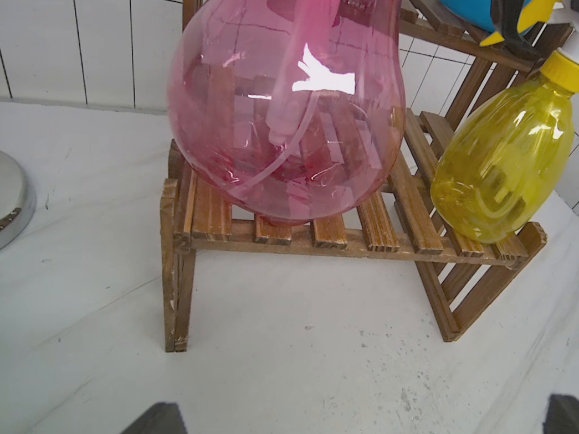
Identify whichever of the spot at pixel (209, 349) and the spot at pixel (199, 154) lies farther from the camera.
the spot at pixel (209, 349)
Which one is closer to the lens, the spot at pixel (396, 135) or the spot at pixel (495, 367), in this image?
the spot at pixel (396, 135)
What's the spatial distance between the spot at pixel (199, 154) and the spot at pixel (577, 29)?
0.236 m
